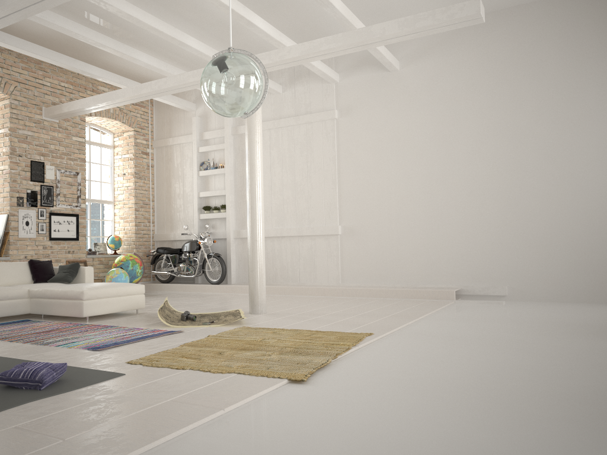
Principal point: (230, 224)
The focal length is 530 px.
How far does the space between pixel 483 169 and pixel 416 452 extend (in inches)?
299

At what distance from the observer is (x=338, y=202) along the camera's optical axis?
33.3ft

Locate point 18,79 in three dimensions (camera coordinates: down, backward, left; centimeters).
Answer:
(-265, -965, 387)

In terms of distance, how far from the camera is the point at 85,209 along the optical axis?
10.8 meters

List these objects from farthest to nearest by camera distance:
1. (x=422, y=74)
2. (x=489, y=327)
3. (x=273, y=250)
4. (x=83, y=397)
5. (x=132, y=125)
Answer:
(x=132, y=125)
(x=273, y=250)
(x=422, y=74)
(x=489, y=327)
(x=83, y=397)

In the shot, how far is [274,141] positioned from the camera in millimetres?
10952

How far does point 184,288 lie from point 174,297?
1220 millimetres

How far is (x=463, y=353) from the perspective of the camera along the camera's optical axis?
4.39 metres

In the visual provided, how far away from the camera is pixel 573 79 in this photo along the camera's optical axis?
26.7ft

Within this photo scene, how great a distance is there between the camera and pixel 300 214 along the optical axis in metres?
10.6

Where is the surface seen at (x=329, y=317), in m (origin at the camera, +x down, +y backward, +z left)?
(1.18, -6.70, -1.26)

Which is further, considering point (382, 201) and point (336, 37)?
point (382, 201)

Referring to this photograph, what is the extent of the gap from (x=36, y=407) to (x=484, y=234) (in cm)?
788

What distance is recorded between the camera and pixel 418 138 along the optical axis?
9383mm

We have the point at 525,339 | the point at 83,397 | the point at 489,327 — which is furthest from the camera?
the point at 489,327

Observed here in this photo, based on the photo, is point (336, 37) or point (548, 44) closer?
point (336, 37)

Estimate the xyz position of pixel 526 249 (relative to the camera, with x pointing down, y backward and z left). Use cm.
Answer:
(39, -842, -471)

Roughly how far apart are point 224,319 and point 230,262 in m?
4.63

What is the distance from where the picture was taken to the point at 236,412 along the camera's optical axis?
2.90 metres

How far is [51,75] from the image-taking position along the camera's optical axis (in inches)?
405

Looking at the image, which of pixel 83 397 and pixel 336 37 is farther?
pixel 336 37

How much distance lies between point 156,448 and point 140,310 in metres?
5.69

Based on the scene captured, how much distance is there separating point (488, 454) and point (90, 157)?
10844mm
